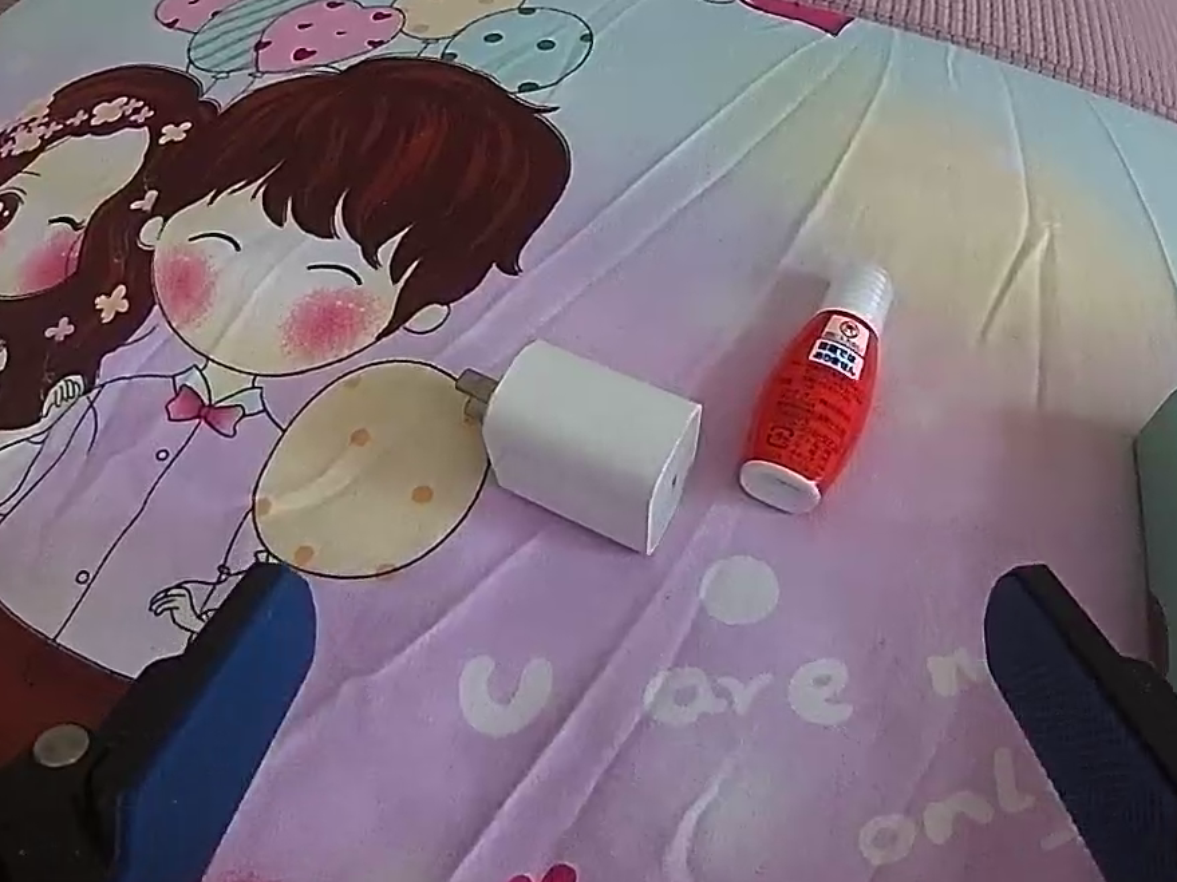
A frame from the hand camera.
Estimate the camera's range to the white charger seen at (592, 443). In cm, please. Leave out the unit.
17.0

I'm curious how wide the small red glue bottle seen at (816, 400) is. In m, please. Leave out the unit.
0.026

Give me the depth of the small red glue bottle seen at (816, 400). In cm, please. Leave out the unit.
20.0

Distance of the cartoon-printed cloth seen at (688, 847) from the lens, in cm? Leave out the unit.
15.2

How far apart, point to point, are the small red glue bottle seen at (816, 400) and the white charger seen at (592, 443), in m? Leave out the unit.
0.061

